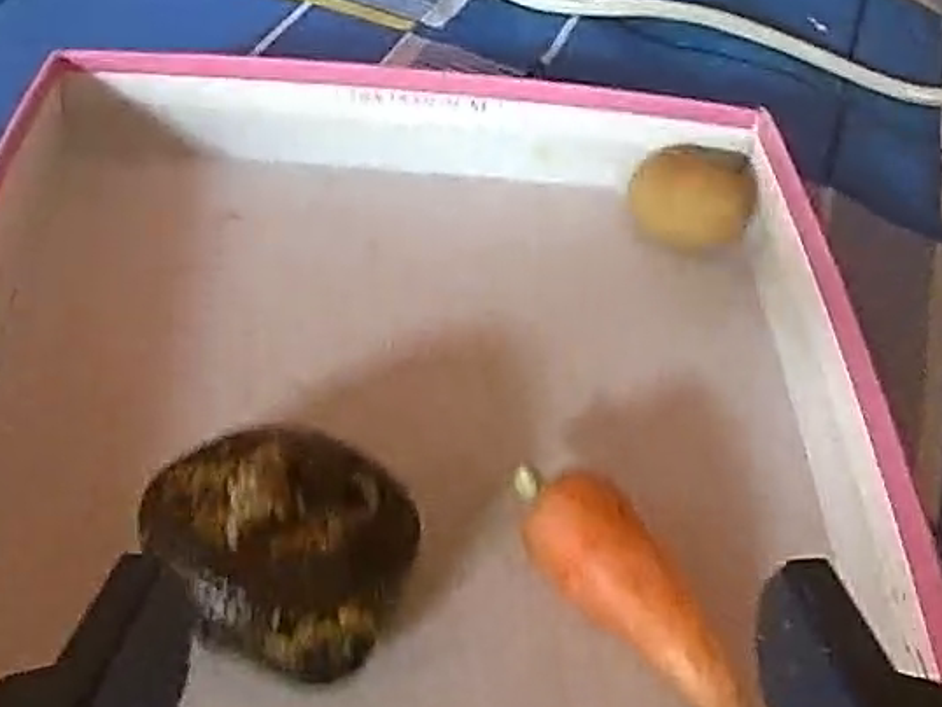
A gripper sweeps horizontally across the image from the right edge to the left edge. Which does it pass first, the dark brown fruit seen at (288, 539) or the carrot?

The carrot.

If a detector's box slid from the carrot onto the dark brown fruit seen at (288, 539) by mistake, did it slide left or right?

Left.

